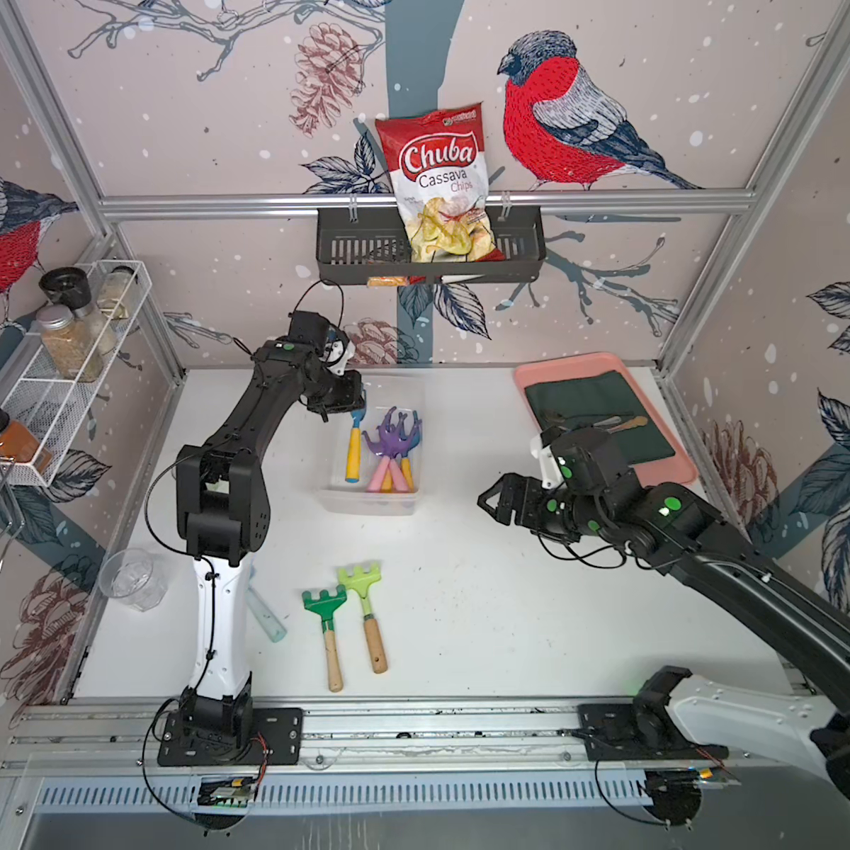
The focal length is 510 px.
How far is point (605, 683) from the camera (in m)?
0.797
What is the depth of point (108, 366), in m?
0.810
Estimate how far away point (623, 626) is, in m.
0.851
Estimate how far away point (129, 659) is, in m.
0.833
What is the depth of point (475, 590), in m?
0.895
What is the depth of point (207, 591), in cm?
61.4
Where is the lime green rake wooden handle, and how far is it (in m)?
(362, 580), 0.903 m
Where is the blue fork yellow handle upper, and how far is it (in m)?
(408, 445), 1.049 m
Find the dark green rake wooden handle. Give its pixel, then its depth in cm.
(326, 605), 86.9 cm
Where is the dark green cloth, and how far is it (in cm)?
(603, 404), 115.1 cm
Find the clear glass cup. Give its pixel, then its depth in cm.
(134, 576), 89.5 cm
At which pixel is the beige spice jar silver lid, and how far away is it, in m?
(73, 341), 0.730 m
